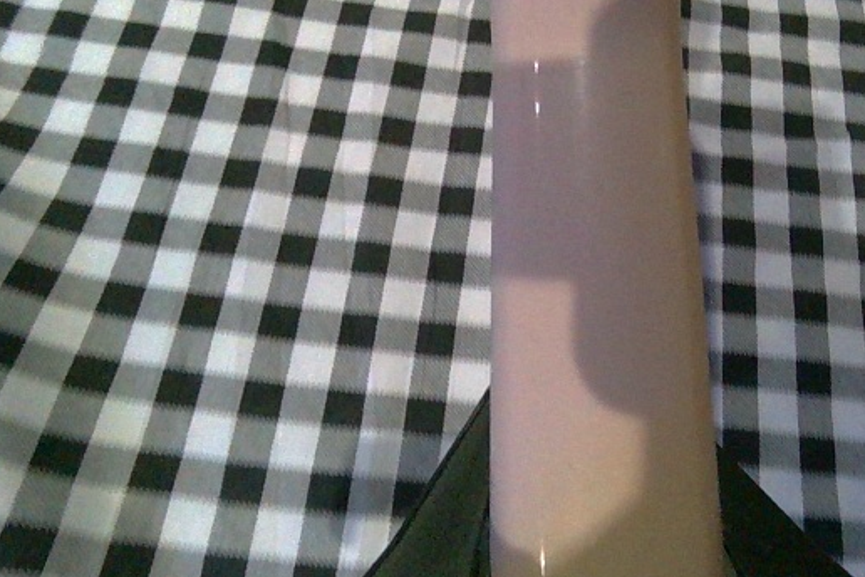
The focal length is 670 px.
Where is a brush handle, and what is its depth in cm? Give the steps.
Location: (597, 223)
Opposite edges: (491, 242), (696, 237)
Size in the image = sqrt((696 - 491)^2 + (242 - 237)^2) = 205 px
True size: about 2.4 cm
Depth = focal length * true size / size in the image = 670 * 2.4 / 205 = 7.8 cm
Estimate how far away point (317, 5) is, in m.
0.217
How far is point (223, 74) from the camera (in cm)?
20.3
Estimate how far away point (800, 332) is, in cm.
18.6
